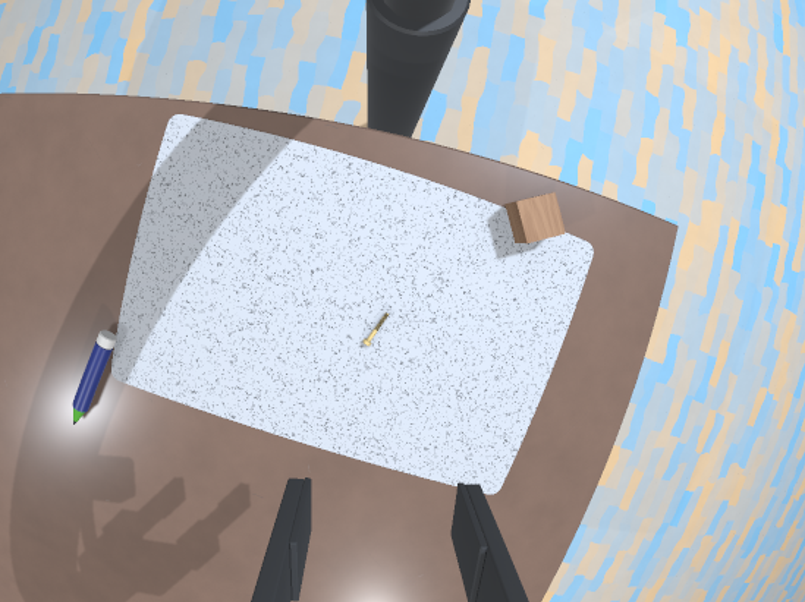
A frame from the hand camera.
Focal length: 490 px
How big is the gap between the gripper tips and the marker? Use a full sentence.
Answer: The marker lies roughly 36.4 centimetres from the fingertips.
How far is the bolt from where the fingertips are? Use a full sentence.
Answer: Distance from the claw tips to the bolt is estimated at 26.0 centimetres.
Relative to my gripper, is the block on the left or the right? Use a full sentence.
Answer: Relative to the gripper, the block is on the right.
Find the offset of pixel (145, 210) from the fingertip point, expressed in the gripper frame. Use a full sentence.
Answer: Along the gripper's own axes, pixel (145, 210) is offset from the fingertips by 20.4 centimetres to the left, 12.3 centimetres up and 26.6 centimetres forward.
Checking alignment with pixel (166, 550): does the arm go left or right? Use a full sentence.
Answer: With the gripper as reference, pixel (166, 550) sits to the left.
